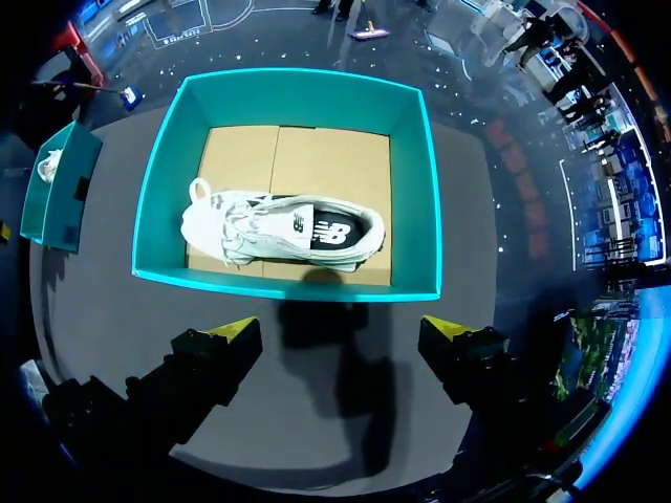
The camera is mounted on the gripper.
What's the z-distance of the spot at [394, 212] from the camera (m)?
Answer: 0.363m.
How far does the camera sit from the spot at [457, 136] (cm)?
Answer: 44.3cm.
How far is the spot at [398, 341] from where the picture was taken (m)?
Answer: 0.359m.
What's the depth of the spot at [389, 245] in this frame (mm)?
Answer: 369mm.
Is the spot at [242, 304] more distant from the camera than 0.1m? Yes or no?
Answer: Yes.
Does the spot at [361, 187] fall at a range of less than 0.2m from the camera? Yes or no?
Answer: No.
